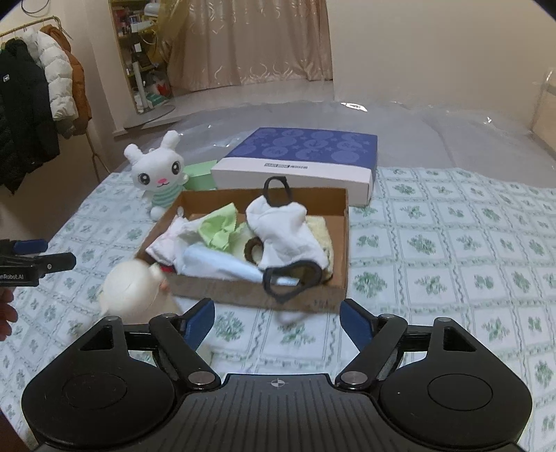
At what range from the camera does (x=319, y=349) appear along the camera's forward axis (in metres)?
0.308

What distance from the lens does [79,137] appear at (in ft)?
3.906

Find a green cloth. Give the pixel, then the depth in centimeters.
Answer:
[218,231], 41.0 centimeters

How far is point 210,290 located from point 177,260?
0.081 m

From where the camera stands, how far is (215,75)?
1.760 metres

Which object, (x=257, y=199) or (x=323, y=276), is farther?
(x=257, y=199)

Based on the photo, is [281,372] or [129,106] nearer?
[281,372]

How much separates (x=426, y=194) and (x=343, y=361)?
1.320 ft

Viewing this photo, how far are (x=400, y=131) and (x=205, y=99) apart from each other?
4.467ft

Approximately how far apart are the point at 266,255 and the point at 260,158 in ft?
1.010

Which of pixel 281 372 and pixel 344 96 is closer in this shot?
pixel 281 372

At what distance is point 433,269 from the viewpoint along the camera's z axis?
358 mm

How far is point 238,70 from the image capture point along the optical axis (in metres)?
1.685

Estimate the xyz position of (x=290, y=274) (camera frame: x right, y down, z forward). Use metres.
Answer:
(0.018, 0.043, 0.328)

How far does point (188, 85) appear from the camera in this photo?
6.059ft

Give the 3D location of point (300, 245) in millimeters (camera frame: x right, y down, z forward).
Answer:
(30, 6, 323)

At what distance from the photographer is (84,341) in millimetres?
64

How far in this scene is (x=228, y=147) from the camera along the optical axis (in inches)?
30.20
